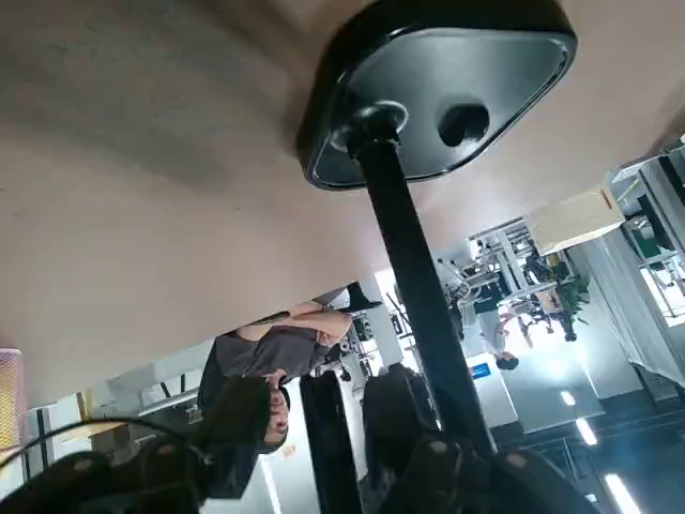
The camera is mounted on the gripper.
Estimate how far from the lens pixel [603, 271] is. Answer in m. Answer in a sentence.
Pixel [603, 271] lies at roughly 5.547 m from the camera.
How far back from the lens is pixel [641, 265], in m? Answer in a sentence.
The range from the camera to pixel [641, 265] is 4.812 m.
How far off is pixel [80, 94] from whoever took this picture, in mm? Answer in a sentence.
Measured from the camera, pixel [80, 94] is 148 mm away.
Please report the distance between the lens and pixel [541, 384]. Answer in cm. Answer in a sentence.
Pixel [541, 384] lies at roughly 573.0 cm from the camera.
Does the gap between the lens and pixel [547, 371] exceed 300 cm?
yes
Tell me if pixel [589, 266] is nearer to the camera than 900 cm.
yes
